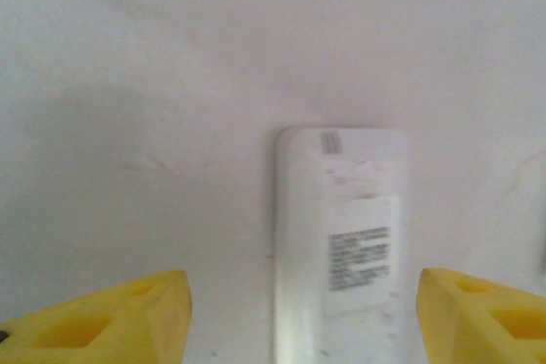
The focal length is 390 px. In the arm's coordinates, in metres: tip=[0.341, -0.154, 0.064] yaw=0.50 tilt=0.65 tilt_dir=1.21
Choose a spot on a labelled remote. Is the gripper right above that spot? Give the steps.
Labelled remote: pixel (341, 243)
Where the gripper would land: (236, 241)
Error right in the picture ≈ 0.032 m
Error up in the picture ≈ -0.002 m
Picture right, in the arm's axes = (cos(yaw), sin(yaw)) = (cos(0.50), sin(0.50)) = (0.878, 0.479)
Picture up, in the arm's axes = (-sin(yaw), cos(yaw)) = (-0.479, 0.878)
Move = error right · picture right + error up · picture up = 0.032 · (0.878, 0.479) + (-0.002) · (-0.479, 0.878) = (0.029, 0.014) m
New position = tip + move = (0.341, -0.154) + (0.029, 0.014) = (0.370, -0.140) m
Distance to move = √(0.029² + 0.014²) = 0.032 m
Lined up (within 0.02 m)? 0.032 ≥ 0.02, so no
